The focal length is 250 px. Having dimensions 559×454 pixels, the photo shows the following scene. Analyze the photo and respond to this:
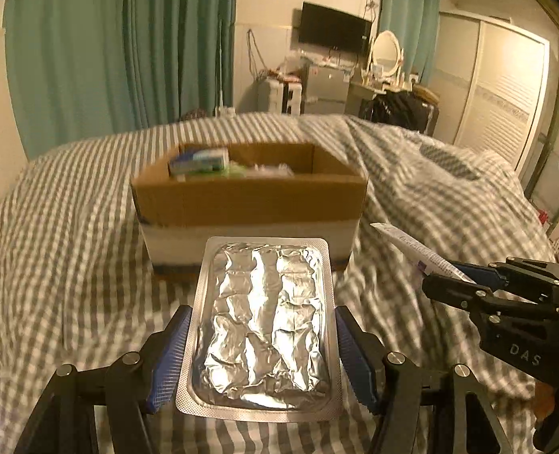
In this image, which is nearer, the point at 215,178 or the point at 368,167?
the point at 215,178

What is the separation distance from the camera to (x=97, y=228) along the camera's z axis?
0.29 m

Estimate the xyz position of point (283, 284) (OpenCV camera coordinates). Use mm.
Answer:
(2, 27, 113)

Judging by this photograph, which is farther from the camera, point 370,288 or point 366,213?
point 366,213

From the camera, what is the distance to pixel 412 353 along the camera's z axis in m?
0.19

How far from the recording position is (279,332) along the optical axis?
0.10 metres

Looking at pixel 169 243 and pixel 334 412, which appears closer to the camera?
pixel 334 412

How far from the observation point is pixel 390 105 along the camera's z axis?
122.4cm

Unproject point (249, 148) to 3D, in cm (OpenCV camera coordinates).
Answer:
(-4.2, -11.3, 34.1)

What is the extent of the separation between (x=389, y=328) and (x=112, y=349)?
0.27 m

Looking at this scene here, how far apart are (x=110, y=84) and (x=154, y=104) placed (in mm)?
660

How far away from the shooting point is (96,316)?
20.6 centimetres

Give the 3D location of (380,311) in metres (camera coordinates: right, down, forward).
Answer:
(0.108, 0.087, 0.234)

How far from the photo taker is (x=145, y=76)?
5.121 ft

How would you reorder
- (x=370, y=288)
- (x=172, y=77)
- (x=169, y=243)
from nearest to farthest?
(x=169, y=243) < (x=370, y=288) < (x=172, y=77)

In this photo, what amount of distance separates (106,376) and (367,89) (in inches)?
90.39

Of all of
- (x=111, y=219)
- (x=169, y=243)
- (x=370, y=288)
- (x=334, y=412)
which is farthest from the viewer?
(x=111, y=219)

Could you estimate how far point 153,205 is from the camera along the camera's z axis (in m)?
0.18

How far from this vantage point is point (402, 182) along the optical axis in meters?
0.38

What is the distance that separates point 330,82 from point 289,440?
2.09 m

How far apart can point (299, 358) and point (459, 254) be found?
234mm

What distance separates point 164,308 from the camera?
0.21 metres

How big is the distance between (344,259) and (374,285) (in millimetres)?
58
